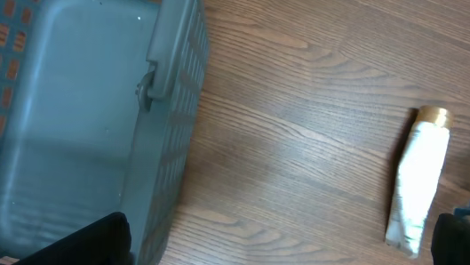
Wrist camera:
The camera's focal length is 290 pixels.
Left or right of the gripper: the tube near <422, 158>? right
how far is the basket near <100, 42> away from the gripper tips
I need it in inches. around 16.7in
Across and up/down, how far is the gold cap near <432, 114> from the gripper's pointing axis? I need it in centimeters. 23.0cm right; 9.8cm down
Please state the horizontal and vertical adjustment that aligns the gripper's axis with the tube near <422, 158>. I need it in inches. 8.2in right; 5.8in down
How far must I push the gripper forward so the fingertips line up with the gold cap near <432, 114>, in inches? around 12.6in
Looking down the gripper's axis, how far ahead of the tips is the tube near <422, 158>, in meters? around 0.277m
